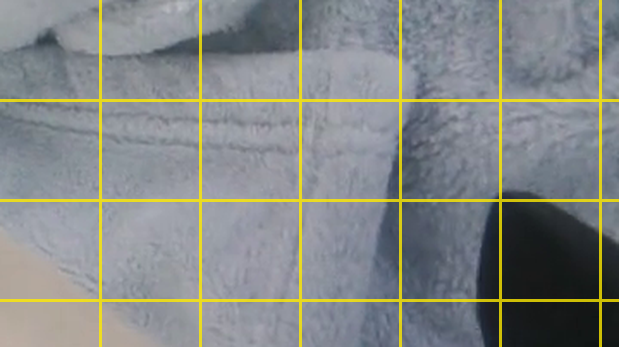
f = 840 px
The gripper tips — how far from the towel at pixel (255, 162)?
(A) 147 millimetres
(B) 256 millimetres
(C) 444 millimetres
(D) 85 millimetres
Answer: (D) 85 millimetres
